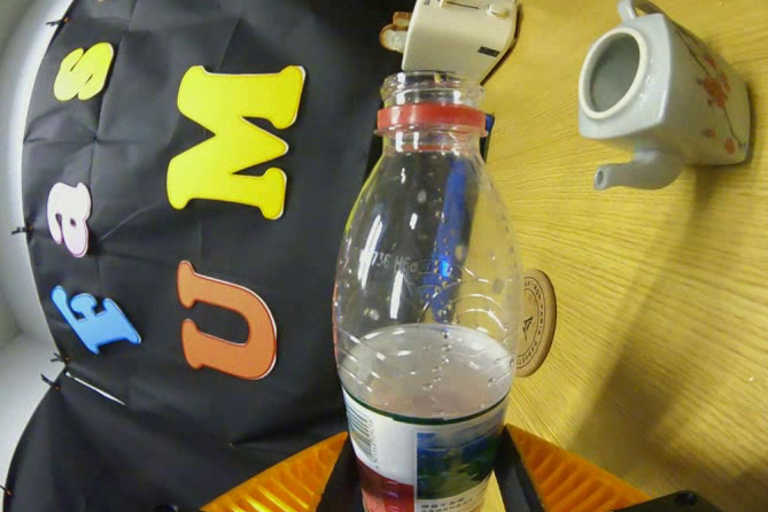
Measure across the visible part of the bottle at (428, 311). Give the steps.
True span: about 5.3 cm
Edges: (333, 303), (516, 320)
Span in the image = sqrt((516 - 333)^2 + (320 - 303)^2) = 184 px
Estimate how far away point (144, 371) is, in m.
0.731
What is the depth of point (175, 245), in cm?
67.4
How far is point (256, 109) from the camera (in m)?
0.579
